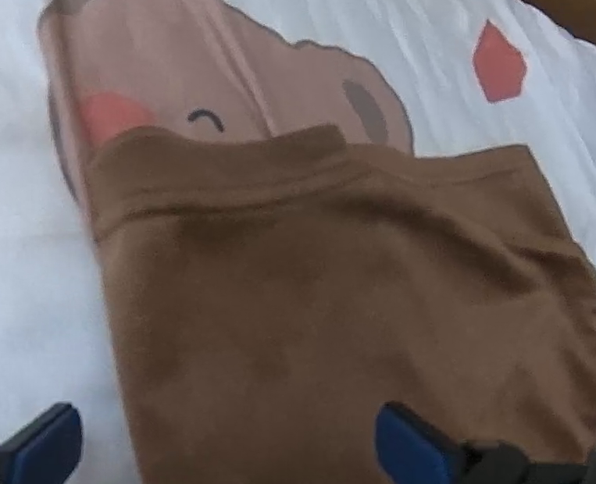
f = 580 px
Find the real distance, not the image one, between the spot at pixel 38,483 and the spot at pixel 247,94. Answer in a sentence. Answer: Going straight from the spot at pixel 38,483 to the spot at pixel 247,94 covers 188 mm.
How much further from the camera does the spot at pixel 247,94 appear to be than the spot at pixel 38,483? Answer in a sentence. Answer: The difference in camera distance, the spot at pixel 247,94 minus the spot at pixel 38,483, is 147 mm.
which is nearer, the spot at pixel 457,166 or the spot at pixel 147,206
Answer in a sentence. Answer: Between the spot at pixel 457,166 and the spot at pixel 147,206, the one more in the foreground is the spot at pixel 147,206.
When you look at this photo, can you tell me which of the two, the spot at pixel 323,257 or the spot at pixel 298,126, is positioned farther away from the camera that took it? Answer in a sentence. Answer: Of the spot at pixel 323,257 and the spot at pixel 298,126, the more distant from the viewpoint is the spot at pixel 298,126.
